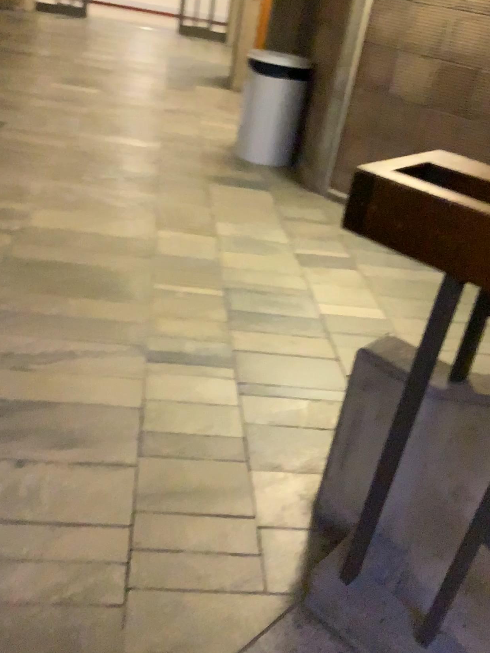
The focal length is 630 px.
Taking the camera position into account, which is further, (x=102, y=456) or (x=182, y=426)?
(x=182, y=426)

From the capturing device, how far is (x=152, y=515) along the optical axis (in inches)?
61.3

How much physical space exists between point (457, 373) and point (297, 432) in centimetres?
70

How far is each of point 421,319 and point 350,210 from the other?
175 centimetres

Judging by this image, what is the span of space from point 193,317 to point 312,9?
10.8 feet

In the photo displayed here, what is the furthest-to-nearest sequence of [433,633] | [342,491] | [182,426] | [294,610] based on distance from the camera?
[182,426], [342,491], [294,610], [433,633]

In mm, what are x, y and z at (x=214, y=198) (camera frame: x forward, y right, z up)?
(3767, -180, 761)

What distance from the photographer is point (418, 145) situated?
3.65 m

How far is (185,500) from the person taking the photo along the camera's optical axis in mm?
1617

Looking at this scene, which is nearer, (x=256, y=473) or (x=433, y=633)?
(x=433, y=633)

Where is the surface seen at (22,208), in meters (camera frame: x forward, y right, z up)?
(3.14, -1.10, 0.59)

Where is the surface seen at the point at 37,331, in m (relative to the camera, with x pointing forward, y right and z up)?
(2.18, -0.71, -0.02)

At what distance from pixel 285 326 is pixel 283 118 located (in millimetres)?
2438

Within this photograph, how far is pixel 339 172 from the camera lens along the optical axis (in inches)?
158

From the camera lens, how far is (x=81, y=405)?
1.87 metres

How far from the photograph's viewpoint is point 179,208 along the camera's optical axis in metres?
3.52

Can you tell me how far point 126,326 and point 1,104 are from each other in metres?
3.38

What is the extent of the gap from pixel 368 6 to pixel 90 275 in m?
2.31

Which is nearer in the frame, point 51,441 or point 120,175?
point 51,441

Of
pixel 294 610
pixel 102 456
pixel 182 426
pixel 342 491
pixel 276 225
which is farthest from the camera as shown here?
pixel 276 225

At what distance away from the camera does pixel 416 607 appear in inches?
53.6

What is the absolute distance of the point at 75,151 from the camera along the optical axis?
161 inches

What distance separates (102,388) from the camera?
1.97 meters
